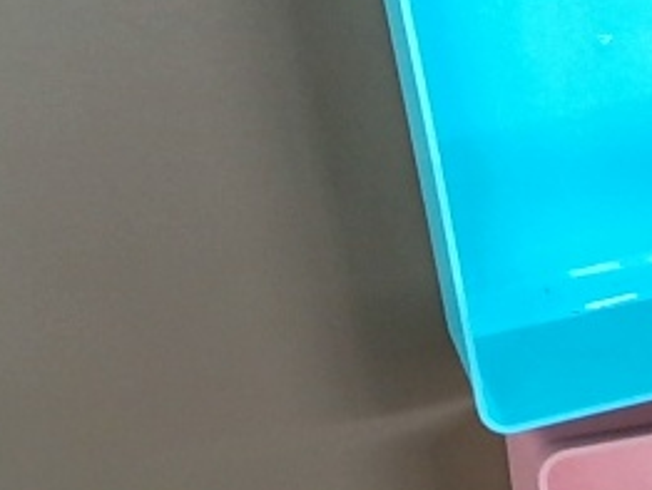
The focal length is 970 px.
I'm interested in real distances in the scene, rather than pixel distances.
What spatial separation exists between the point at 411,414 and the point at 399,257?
9.4cm

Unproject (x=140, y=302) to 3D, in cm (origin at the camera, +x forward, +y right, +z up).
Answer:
(53.5, -10.4, -3.2)

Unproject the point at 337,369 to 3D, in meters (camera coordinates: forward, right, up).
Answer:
(0.558, 0.005, -0.071)

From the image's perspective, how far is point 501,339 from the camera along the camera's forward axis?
56.1 cm

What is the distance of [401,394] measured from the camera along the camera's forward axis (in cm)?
56.6

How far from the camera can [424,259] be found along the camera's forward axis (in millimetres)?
548

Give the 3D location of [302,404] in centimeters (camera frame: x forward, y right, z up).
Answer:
(56.1, -1.5, -9.1)

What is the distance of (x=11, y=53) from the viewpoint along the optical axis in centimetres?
49.6

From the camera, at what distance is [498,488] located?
0.59 metres

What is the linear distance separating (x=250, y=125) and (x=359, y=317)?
0.411 ft

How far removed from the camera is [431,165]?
0.44 metres

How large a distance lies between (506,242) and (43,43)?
27.8 cm

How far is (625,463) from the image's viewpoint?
59.2 centimetres

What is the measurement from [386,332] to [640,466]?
17.6 cm

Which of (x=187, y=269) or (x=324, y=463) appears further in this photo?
(x=324, y=463)

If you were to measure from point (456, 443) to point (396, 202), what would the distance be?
0.15 metres

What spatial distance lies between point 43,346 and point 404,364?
206mm

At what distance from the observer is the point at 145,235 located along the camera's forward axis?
0.53 m

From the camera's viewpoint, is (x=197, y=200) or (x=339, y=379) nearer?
(x=197, y=200)

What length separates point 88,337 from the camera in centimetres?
53.7
